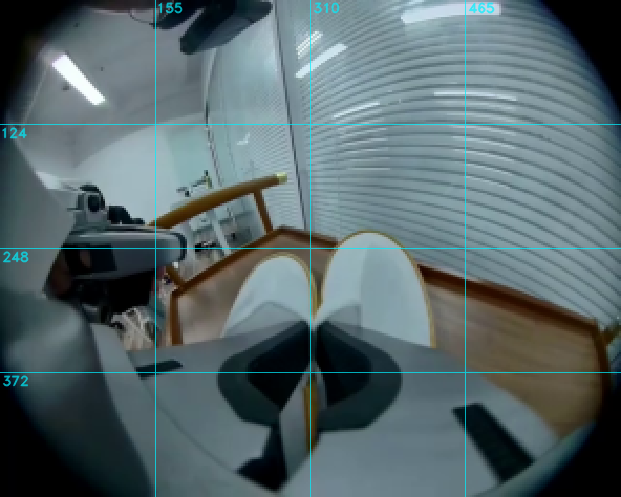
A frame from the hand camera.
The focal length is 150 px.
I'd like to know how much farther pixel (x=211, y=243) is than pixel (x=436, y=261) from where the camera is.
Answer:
1643 mm.
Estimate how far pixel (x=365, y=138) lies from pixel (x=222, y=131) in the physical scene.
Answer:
1554 mm.
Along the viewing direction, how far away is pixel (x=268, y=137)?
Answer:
553 mm.
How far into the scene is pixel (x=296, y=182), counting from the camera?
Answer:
508 mm.
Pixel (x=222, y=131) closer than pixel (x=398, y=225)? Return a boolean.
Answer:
False
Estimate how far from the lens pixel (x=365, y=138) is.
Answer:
291 mm.
